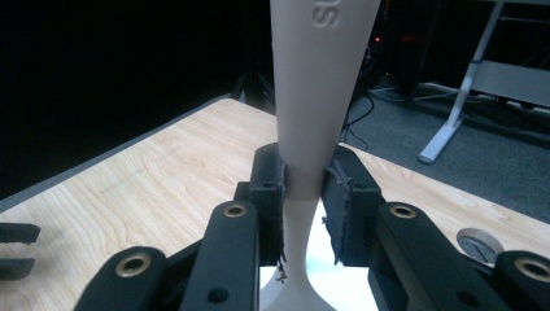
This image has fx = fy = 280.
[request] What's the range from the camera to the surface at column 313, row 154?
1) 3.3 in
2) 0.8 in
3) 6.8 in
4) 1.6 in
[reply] 1
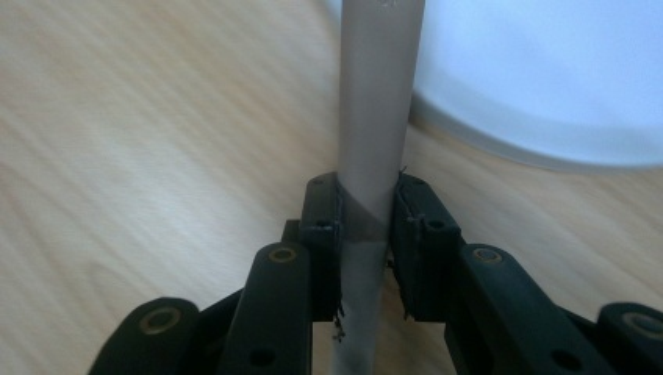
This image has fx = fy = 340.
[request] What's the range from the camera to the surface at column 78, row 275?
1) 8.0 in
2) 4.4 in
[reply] 2
